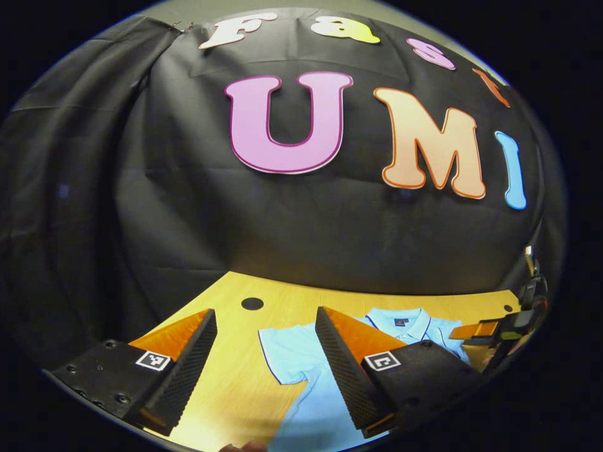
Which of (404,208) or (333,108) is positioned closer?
(333,108)

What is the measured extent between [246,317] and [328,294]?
21.5 cm

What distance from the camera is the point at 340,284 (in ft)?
1.620

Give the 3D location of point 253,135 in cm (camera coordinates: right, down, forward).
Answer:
(-10.2, -23.5, 40.7)

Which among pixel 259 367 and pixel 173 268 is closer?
pixel 259 367

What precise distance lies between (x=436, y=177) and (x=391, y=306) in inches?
14.34

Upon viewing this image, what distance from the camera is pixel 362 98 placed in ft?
1.203

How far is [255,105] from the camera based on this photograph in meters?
0.390

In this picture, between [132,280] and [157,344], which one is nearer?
[157,344]

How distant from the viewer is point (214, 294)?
1.370ft

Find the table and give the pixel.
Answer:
(225,389)

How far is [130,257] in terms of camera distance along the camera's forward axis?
1.581ft

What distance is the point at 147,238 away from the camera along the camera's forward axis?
476 mm

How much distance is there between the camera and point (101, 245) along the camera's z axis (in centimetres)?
39.5

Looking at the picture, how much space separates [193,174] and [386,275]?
571 mm

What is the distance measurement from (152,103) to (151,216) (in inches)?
17.54

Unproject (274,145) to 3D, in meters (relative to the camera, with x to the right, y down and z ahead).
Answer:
(-0.053, -0.203, 0.408)

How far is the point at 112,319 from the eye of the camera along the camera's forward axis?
0.399 meters
